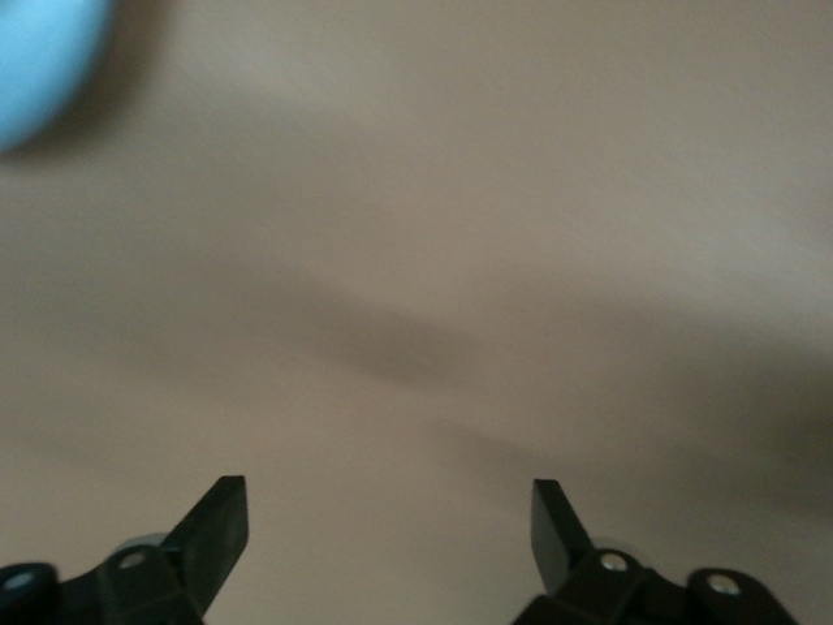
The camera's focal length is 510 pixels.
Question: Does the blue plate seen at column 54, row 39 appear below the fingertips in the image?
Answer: no

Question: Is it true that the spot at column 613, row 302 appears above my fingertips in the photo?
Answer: yes

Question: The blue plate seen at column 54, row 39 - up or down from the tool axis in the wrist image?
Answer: up

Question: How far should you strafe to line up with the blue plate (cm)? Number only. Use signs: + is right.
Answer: -14.7

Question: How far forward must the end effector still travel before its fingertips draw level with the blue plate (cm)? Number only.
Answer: 6.7

